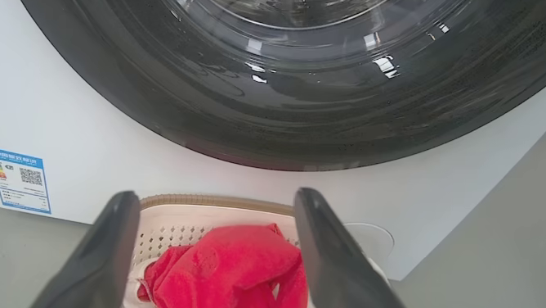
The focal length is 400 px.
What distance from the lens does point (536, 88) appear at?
35.5 centimetres

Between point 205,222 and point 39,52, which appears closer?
point 39,52

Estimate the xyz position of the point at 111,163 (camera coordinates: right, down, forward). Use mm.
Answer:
(-187, 11, 440)

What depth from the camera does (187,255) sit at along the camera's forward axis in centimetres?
43.1

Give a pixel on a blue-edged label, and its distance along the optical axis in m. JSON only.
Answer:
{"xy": [19, 179], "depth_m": 0.445}

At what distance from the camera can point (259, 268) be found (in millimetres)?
419

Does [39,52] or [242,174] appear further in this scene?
[242,174]

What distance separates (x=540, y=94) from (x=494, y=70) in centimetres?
6.7

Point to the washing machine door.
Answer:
[101,64]

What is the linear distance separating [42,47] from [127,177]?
0.575 feet

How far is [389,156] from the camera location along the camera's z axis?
15.90 inches

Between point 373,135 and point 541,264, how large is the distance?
675 mm

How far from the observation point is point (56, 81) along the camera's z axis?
36.6 centimetres

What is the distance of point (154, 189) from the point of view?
1.554ft

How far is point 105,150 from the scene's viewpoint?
42.6 centimetres

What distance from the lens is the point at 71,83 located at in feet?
1.214

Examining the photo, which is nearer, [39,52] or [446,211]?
[39,52]

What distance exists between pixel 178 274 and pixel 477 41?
36.0 cm

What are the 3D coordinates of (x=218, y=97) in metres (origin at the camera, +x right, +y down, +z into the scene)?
(-0.051, -0.053, 0.371)
